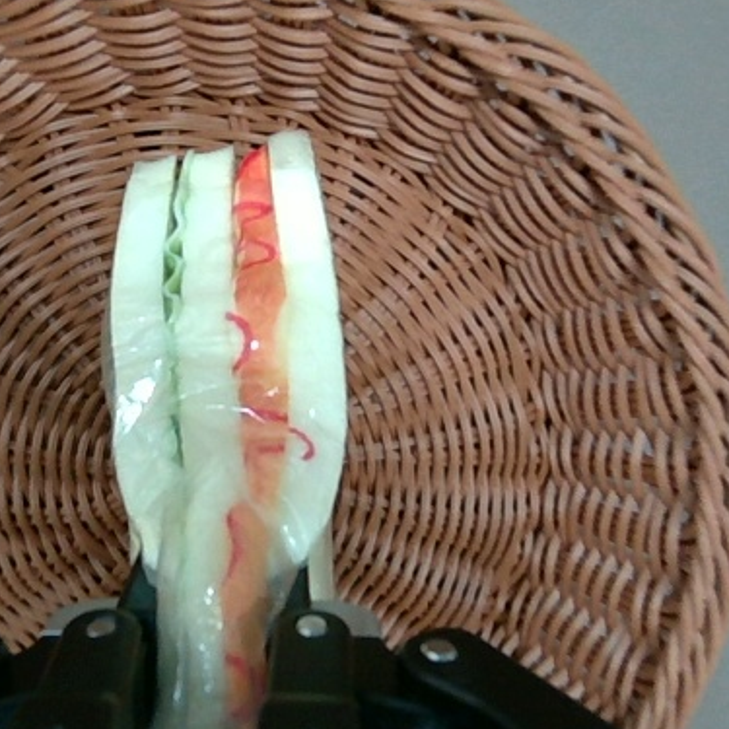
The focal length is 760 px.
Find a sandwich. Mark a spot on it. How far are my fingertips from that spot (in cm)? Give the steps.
Where the fingertips would meet: pixel (229, 568), depth ≈ 16.3 cm
Sandwich: pixel (230, 376), depth ≈ 14.8 cm
Forward = object depth - fingertip depth = 14.8 - 16.3 = -1.5 cm
Right of the fingertips ≈ 0.1 cm
Down from the fingertips ≈ -4.3 cm
Distance = sqrt(forward^2 + right^2 + down^2) = sqrt((-1.5)^2 + 0.1^2 + (-4.3)^2) = 4.6 cm
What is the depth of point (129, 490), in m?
0.143
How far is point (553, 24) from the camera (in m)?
0.236
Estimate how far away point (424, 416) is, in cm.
23.4
